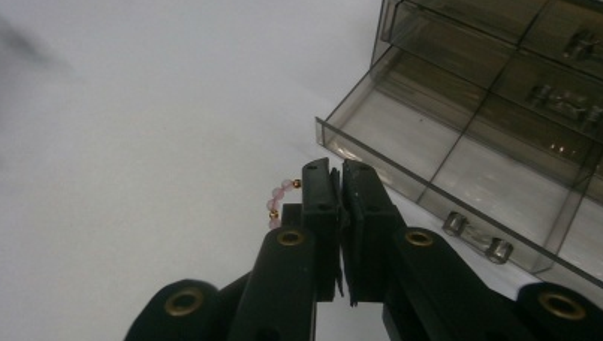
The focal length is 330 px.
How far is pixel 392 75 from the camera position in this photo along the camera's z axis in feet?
0.83

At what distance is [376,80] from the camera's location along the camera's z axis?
24.9cm

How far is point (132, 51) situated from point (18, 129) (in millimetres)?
108

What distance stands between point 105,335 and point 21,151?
6.27 inches

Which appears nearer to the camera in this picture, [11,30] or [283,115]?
[283,115]

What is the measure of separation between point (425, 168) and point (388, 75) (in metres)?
0.08

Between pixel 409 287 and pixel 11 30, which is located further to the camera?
pixel 11 30

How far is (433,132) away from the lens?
228mm

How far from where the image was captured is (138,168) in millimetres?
229

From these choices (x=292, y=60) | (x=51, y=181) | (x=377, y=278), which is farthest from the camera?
(x=292, y=60)

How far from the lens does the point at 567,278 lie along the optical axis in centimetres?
15.7

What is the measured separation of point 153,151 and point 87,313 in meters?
0.11

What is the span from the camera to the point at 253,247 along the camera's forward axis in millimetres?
196

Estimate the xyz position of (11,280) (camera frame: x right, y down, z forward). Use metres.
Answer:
(-0.173, 0.066, 0.194)

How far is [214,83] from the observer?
0.871 feet

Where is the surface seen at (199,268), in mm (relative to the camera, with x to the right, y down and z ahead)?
(-60, 58, 192)

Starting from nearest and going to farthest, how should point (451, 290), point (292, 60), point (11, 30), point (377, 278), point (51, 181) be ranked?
point (451, 290)
point (377, 278)
point (51, 181)
point (292, 60)
point (11, 30)

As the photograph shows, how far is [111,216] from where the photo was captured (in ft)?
0.69

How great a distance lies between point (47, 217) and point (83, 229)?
0.094ft

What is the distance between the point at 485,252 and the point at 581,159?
0.10 metres

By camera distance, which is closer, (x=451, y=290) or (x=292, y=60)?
(x=451, y=290)

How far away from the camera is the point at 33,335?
178mm

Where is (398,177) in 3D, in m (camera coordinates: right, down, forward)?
(0.058, 0.004, 0.192)
